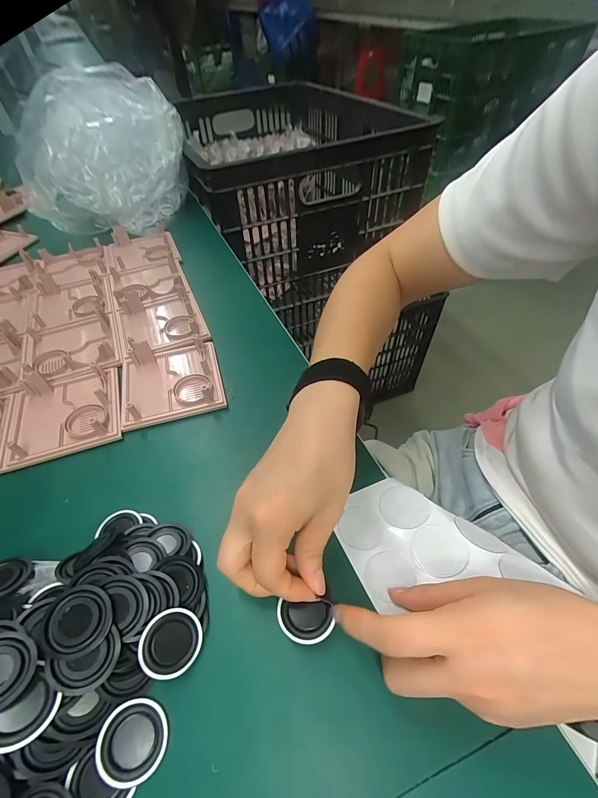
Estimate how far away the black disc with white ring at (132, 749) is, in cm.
19.2
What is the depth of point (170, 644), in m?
0.21
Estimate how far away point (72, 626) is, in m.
0.19
